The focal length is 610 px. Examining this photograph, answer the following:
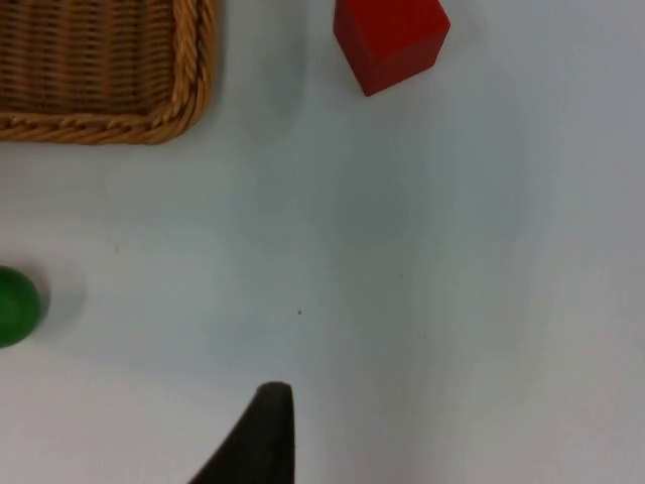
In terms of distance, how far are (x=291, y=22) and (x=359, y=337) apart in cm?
20.0

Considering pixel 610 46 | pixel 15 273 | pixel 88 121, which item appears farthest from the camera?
pixel 610 46

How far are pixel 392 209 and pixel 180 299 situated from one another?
0.134 m

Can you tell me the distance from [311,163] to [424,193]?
0.229 feet

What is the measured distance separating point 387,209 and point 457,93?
0.284ft

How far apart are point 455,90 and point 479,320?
14.2 centimetres

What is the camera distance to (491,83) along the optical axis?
383mm

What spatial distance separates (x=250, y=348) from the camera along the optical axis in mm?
347

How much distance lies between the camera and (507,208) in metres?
0.368

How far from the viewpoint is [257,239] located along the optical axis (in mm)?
359

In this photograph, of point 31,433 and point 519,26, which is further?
point 519,26

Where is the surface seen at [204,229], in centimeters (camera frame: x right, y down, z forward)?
(-6.9, -1.8, 35.9)

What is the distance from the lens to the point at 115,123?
0.304 meters

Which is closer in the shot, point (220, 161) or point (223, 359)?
point (223, 359)

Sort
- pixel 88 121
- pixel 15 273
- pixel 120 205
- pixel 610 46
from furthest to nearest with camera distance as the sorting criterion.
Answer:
pixel 610 46
pixel 120 205
pixel 15 273
pixel 88 121

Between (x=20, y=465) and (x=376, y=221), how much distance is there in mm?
237

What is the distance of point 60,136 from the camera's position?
305 mm

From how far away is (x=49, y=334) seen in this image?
34.5 centimetres

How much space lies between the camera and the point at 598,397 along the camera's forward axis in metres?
0.349

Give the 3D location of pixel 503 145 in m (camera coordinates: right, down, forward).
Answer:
(0.111, -0.069, 0.375)

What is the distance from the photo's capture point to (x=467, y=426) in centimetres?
34.3

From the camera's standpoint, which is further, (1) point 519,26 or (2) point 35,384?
(1) point 519,26

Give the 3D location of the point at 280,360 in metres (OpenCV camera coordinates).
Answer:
(-0.023, 0.057, 0.346)
